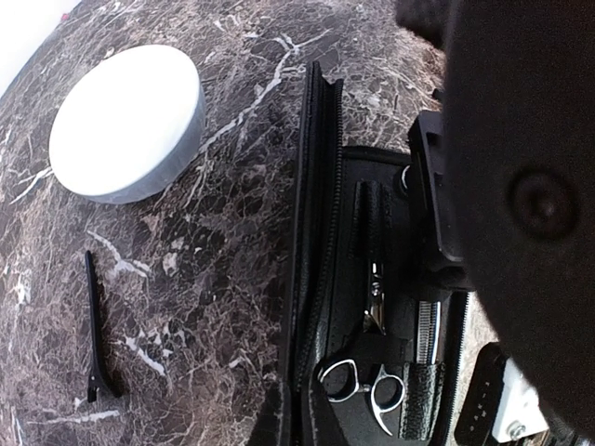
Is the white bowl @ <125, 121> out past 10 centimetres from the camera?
yes
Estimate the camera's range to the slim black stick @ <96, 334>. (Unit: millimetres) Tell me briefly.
The slim black stick @ <96, 334> is at a depth of 194 millimetres.
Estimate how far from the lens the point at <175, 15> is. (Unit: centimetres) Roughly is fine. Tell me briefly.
Looking through the camera, the point at <175, 15> is about 29 centimetres away.
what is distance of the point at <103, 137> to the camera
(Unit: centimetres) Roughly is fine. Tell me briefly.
The camera sees the point at <103, 137> at a depth of 17 centimetres.
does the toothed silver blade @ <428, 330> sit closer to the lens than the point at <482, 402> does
no
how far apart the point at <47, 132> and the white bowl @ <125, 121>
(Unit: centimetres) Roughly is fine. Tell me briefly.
Between the point at <47, 132> and the white bowl @ <125, 121>, the distance is 18 centimetres.
